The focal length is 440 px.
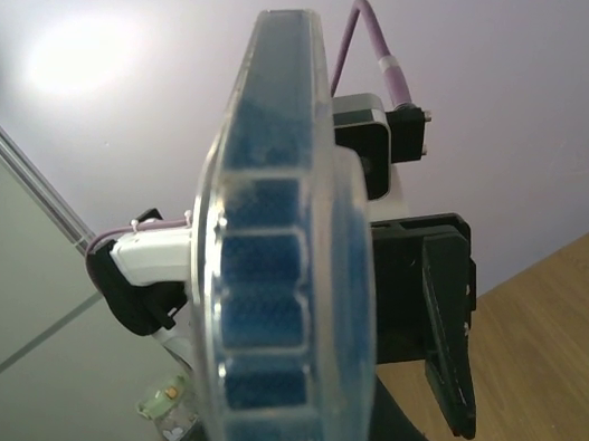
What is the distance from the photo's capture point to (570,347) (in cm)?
55.1

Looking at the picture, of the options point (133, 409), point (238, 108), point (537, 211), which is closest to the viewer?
point (238, 108)

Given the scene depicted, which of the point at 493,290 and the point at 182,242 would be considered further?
the point at 493,290

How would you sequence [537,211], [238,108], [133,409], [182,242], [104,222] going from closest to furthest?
[238,108], [182,242], [537,211], [104,222], [133,409]

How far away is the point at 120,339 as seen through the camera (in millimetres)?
950

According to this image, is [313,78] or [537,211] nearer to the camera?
[313,78]

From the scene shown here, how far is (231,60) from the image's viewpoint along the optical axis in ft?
2.41

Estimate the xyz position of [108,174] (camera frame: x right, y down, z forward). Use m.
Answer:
(-0.347, -0.086, 0.817)

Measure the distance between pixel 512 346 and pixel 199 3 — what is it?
71.4cm

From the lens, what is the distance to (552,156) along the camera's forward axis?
2.423 ft

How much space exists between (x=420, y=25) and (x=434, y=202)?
0.30 meters

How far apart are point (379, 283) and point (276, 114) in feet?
0.50

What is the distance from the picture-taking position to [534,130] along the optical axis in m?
0.73

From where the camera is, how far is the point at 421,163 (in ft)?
2.50

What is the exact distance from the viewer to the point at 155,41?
0.73 m

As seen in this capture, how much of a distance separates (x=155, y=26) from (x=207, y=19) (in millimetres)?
89

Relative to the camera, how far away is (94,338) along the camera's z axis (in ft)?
3.13

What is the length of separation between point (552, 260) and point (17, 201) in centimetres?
98.7

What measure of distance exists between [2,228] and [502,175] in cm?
96.3

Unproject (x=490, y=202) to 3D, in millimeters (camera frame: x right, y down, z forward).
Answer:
(348, -32, 772)

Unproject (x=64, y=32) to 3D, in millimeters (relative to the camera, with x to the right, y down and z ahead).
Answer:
(-394, -322, 738)

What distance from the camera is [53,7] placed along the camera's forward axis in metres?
0.73

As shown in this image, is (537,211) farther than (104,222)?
No
